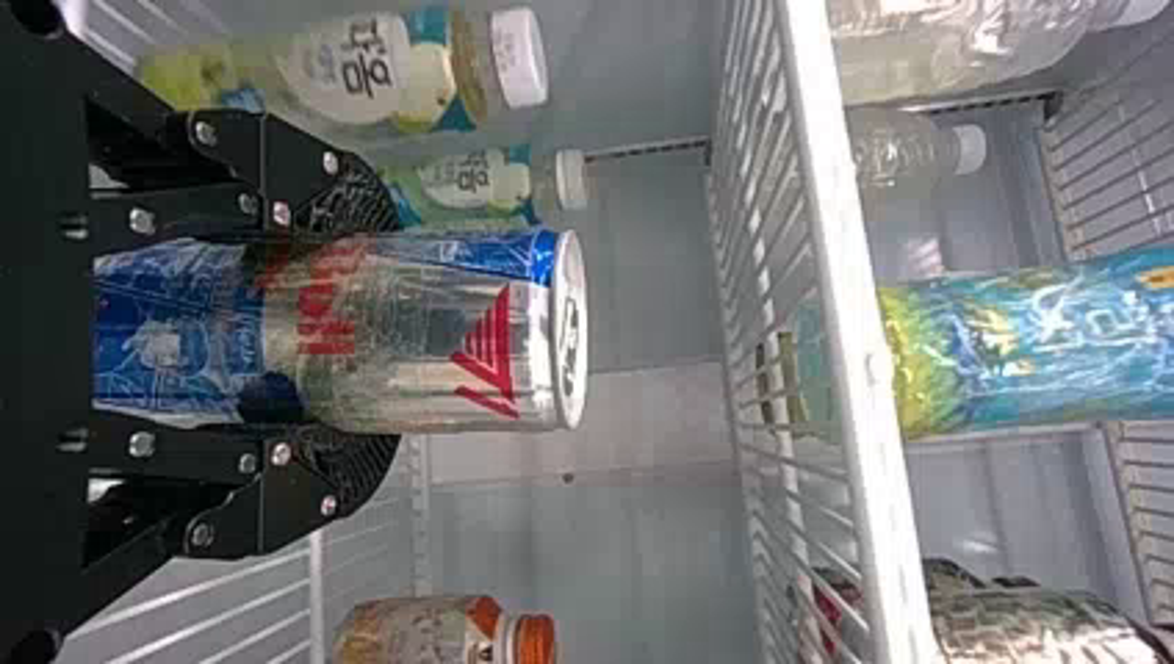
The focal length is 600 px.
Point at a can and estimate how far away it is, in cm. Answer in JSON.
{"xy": [364, 333], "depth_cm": 13.5}
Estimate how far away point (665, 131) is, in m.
0.50
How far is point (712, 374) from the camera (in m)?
0.51
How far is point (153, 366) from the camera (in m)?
0.14
